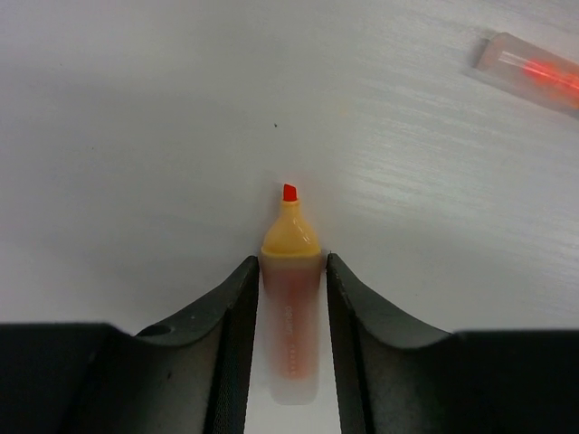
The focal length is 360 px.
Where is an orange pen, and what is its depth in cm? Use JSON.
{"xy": [290, 258], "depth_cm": 14.1}
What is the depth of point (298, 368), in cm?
16.4
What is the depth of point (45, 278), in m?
0.155
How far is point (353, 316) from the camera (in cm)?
8.5
